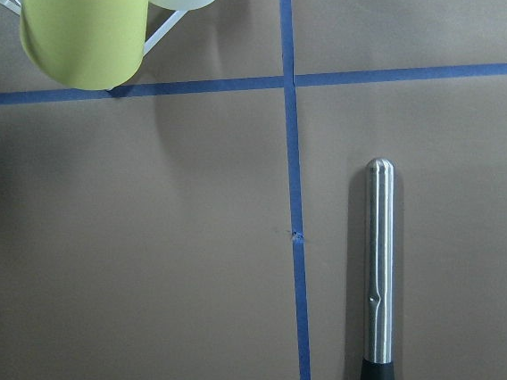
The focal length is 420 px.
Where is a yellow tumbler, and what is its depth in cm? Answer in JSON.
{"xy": [83, 35], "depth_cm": 22.5}
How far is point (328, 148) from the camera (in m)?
0.358
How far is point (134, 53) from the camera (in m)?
0.260
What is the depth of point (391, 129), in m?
0.358
